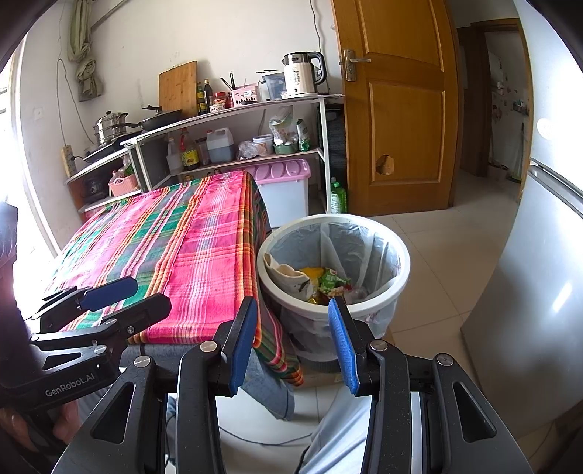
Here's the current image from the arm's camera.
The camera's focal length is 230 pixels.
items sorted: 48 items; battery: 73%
**Question:** Next: the spot at pixel x=213, y=99 or the spot at pixel x=178, y=284, which is closer to the camera?
**Answer:** the spot at pixel x=178, y=284

**Question:** Depth difference? the white trash bin located at x=333, y=264 vs. the spot at pixel x=217, y=387.
**Answer:** approximately 414 millimeters

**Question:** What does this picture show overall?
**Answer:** A gripper with black fingers faces a kitchen with a cloth-covered table, a lined round bin, shelves of kitchenware and a wooden door.

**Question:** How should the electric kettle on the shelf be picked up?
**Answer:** By its handle, keeping it upright

**Question:** What's the depth to the spot at pixel x=269, y=393?
**Answer:** approximately 245 millimeters

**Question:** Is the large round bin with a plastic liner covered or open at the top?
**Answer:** Open at the top

**Question:** In this photo, does the spot at pixel x=272, y=192 lie less than 2000 millimeters from the point the shot was taken from? Answer yes or no.
**Answer:** yes

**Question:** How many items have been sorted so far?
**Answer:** 48 items

